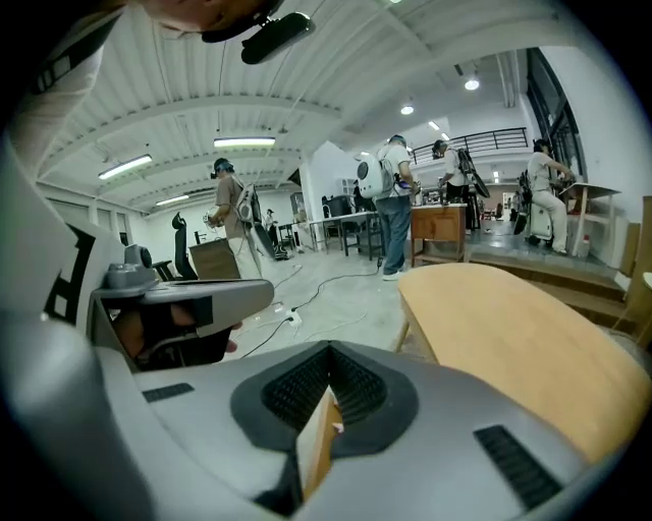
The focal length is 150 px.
pixel (301, 213) range from camera	16 feet
est. distance pixel (370, 272) to pixel (320, 203)	9 feet
camera depth of pixel (337, 271)	7 feet
est. distance pixel (301, 213) to pixel (345, 208)	6 feet
range to pixel (370, 272)	6 feet
3D distance between pixel (340, 248) and pixel (323, 173)	8 feet
